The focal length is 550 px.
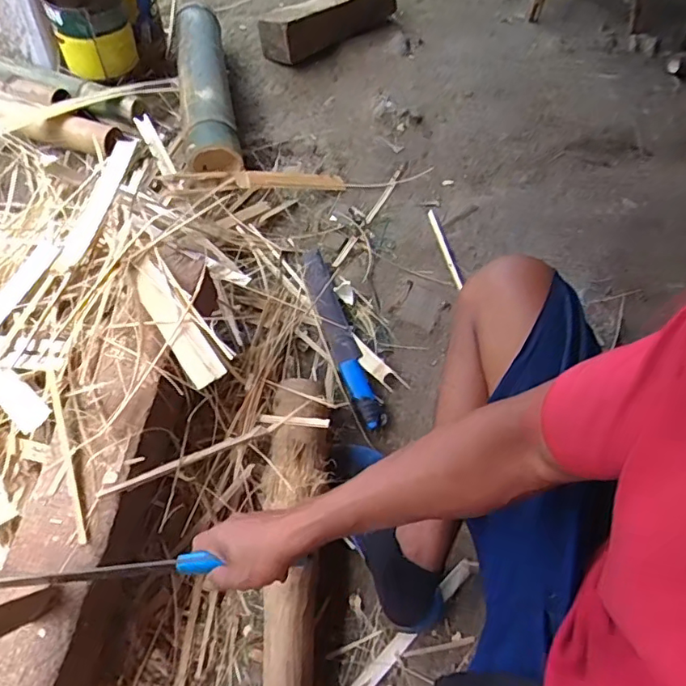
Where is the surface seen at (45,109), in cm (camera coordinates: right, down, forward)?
(-65.4, -51.4, 120.0)

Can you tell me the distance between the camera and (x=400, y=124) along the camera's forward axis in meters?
1.388

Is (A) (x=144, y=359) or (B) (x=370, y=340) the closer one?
(A) (x=144, y=359)

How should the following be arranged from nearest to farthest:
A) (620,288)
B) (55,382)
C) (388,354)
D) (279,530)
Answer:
(279,530) → (55,382) → (388,354) → (620,288)

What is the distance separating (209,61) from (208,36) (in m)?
0.107

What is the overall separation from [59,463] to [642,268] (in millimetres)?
1150

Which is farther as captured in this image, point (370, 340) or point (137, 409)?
point (370, 340)

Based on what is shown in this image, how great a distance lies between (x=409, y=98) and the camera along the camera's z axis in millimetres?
1443

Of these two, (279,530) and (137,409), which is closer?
(279,530)

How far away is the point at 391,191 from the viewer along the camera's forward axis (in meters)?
1.230

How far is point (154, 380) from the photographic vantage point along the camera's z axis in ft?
2.309

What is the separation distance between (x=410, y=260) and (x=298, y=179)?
0.988 ft

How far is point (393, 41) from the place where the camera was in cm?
162.8

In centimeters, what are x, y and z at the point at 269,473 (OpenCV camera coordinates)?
(-10.4, 18.5, 77.4)

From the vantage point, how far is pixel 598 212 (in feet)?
4.144

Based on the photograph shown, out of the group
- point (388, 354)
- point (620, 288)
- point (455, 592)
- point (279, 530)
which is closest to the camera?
point (279, 530)

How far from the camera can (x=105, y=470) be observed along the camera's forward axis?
0.649 meters

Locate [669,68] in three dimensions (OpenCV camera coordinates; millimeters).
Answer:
(1064, -895, 1778)

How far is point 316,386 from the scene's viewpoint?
2.655 ft

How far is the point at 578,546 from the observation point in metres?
0.459

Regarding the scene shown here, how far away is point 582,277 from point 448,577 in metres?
0.664

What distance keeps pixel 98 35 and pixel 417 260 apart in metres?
0.932

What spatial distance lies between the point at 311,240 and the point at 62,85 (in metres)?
0.747
